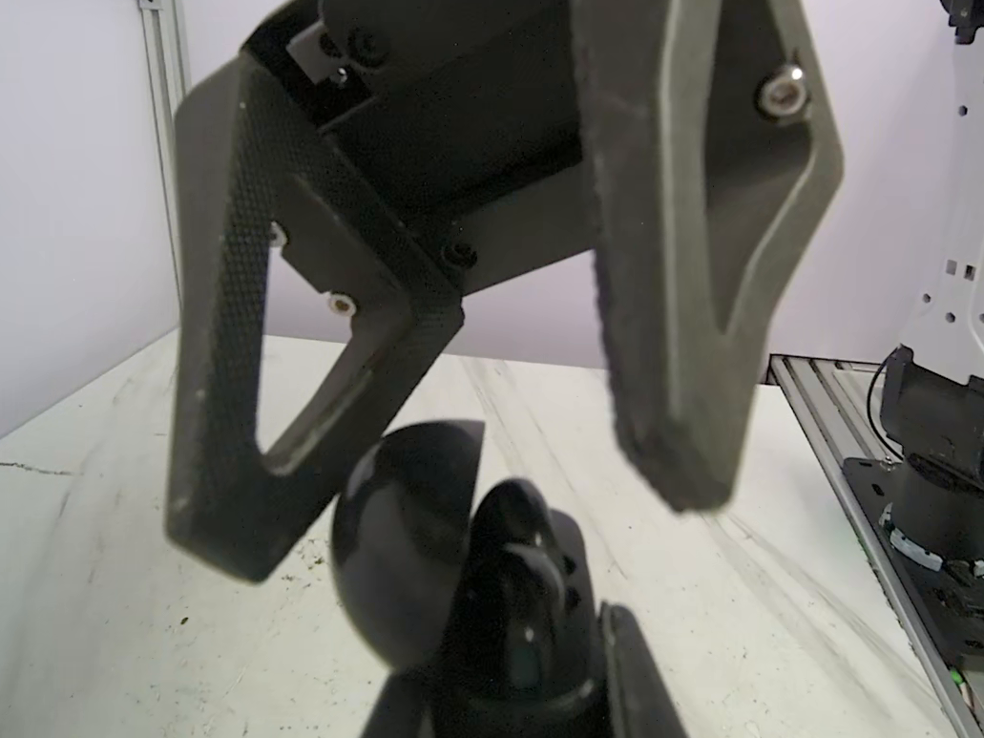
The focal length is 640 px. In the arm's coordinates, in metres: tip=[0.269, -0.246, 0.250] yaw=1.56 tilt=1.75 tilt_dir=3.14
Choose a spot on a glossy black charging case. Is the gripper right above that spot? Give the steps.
Glossy black charging case: at (519, 609)
Going straight down, the gripper lands at: (528, 644)
Offset right in the picture ≈ -0.002 m
Offset up in the picture ≈ -0.013 m (measured in the arm's xy plane; from this camera angle, the point appears above the landing spot)
Picture right, in the arm's axes = (cos(yaw), sin(yaw)) = (cos(1.56), sin(1.56)) = (0.011, 1.000)
Picture up, in the arm's axes = (-sin(yaw), cos(yaw)) = (-1.000, 0.011)
Move = offset right * picture right + offset up * picture up = -0.002 * (0.011, 1.000) + (-0.013) * (-1.000, 0.011) = (0.013, -0.002) m
New position = tip + move = (0.269, -0.246) + (0.013, -0.002) = (0.282, -0.248) m
Distance to move = sqrt(0.013^2 + (-0.002)^2) = 0.013 m
Lined up (within 0.02 m)? 0.013 < 0.02, so yes
